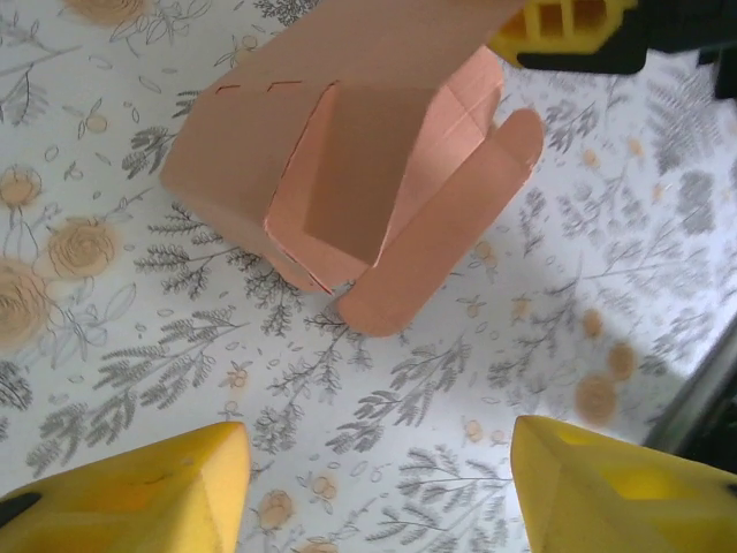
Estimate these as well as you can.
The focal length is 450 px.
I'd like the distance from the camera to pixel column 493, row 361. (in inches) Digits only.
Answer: 11.6
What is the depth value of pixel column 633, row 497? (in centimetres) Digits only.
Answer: 7.2
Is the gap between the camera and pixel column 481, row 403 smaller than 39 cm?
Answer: yep
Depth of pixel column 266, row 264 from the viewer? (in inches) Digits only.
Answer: 9.8
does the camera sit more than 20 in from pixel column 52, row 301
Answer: nope
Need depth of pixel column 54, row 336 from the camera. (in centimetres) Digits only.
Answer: 20.5
